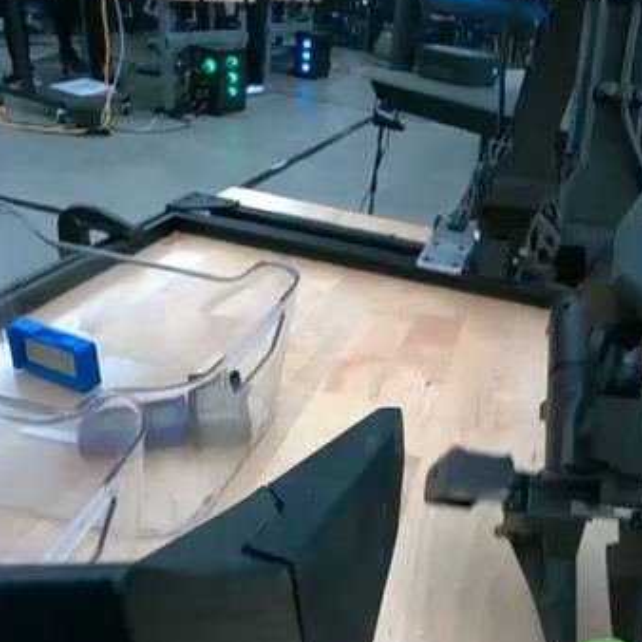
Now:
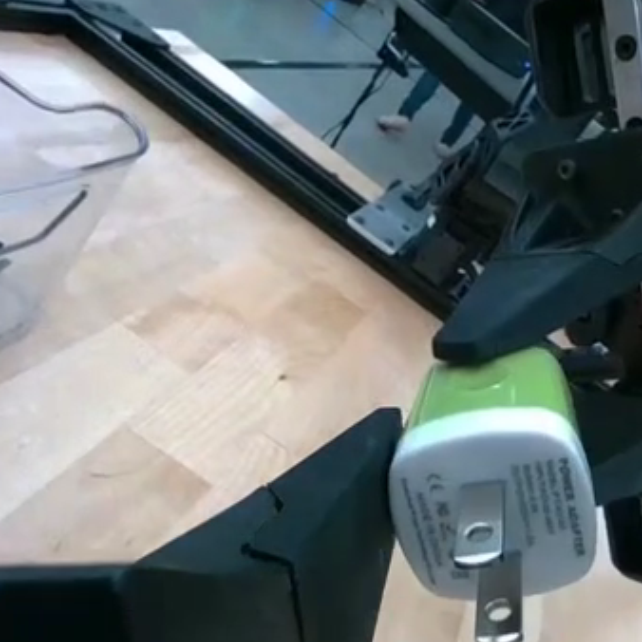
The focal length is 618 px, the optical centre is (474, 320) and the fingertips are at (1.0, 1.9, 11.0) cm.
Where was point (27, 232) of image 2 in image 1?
[260, 358]
